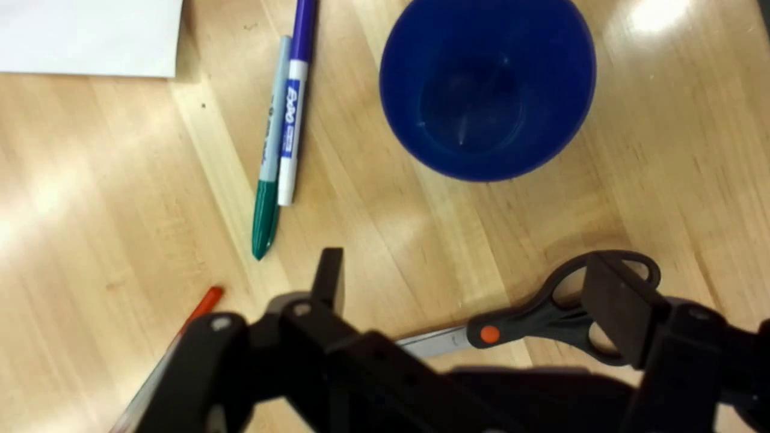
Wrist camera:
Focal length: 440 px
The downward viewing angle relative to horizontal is 79°.
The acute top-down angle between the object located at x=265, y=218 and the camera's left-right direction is 83°.
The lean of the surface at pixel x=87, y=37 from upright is 83°.
